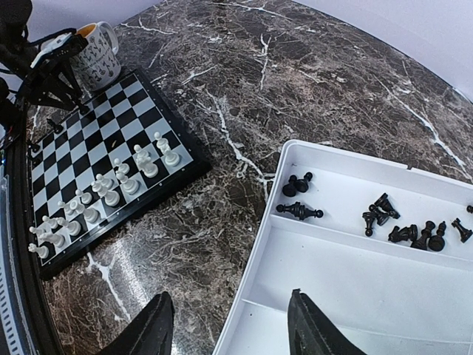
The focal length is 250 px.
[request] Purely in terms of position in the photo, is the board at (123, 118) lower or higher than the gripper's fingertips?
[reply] higher
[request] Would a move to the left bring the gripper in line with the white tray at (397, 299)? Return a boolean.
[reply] false
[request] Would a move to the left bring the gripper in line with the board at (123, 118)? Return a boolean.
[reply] true
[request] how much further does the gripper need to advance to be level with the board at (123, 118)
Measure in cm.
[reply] 30.3
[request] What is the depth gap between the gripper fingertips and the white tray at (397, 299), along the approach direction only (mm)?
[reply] 58
